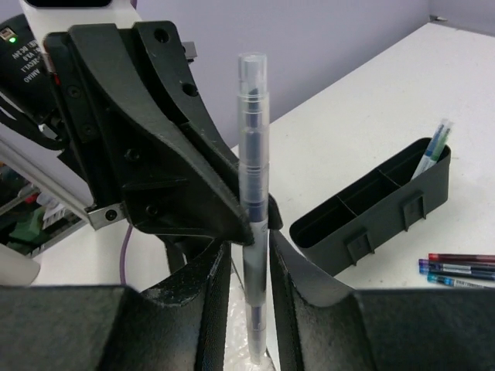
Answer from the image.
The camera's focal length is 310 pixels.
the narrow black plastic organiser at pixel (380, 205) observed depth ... 39.1 centimetres.
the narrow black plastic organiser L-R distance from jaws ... 16.5 centimetres right.
